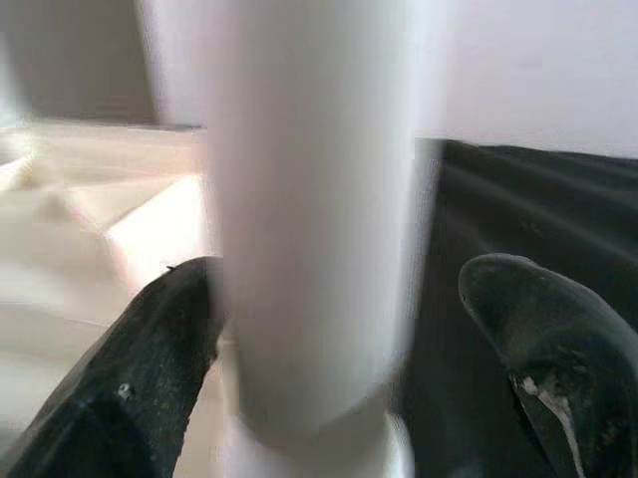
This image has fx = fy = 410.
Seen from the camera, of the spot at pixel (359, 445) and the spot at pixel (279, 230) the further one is the spot at pixel (359, 445).
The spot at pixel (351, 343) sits 0.071 m from the camera.
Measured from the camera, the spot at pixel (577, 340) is 0.063 m away.
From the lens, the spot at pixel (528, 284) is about 0.078 m away.
